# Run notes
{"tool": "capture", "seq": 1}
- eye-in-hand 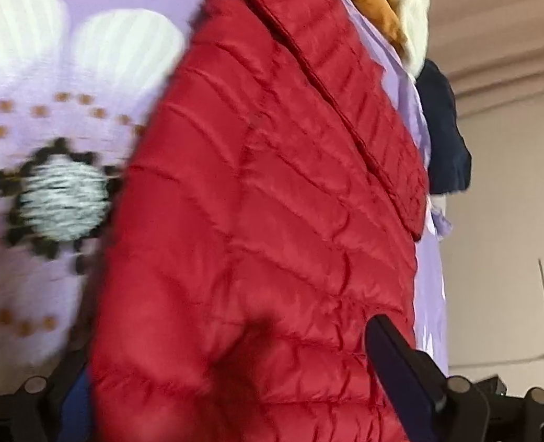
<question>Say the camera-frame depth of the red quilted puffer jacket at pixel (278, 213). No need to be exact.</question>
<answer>176 mm</answer>
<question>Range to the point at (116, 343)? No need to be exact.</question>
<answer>86 mm</answer>
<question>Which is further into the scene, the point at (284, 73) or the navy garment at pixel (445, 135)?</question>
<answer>the navy garment at pixel (445, 135)</answer>
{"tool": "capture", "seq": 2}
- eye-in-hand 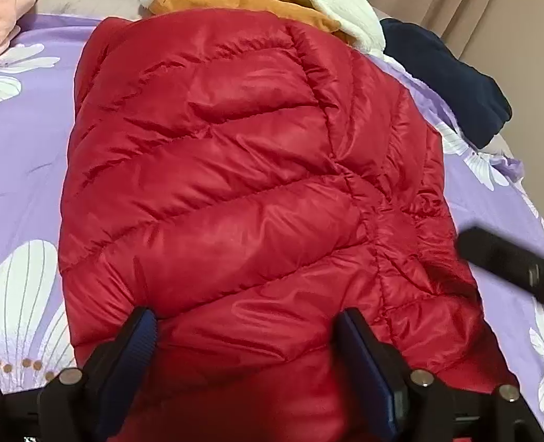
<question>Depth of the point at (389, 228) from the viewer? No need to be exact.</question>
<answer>134 mm</answer>
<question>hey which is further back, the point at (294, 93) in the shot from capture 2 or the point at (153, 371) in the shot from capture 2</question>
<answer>the point at (294, 93) in the shot from capture 2</answer>
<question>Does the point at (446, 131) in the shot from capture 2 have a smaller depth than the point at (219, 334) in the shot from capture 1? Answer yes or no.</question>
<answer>no</answer>
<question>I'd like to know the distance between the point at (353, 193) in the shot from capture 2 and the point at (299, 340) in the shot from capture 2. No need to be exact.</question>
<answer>62 mm</answer>
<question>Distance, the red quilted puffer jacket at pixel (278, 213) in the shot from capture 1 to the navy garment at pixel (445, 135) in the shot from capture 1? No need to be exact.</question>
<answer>691 mm</answer>
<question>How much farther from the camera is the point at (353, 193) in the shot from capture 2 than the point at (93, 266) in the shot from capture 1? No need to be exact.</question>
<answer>25 mm</answer>
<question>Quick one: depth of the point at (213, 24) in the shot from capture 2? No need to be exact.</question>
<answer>129 mm</answer>
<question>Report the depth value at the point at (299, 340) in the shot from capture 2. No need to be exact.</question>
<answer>103 mm</answer>
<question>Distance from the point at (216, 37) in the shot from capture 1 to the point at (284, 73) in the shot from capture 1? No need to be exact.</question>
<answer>67 mm</answer>
